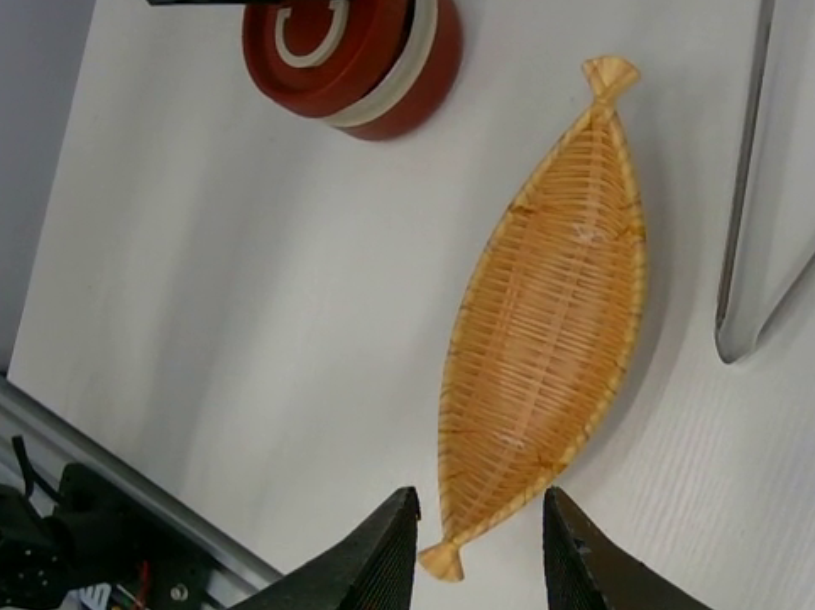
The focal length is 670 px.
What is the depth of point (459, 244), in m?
0.428
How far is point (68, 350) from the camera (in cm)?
61.6
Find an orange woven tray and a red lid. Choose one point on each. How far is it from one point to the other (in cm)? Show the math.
Orange woven tray: pixel (546, 325), depth ≈ 39.2 cm
Red lid: pixel (317, 53), depth ≈ 37.3 cm
Gap in the image plane ≈ 20.2 cm
Depth gap = 39.2 - 37.3 = 1.9 cm
Straight-line distance = √(gap in the image plane² + depth gap²) = √(20.2² + 1.9²) = 20.3 cm
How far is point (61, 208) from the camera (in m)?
0.621
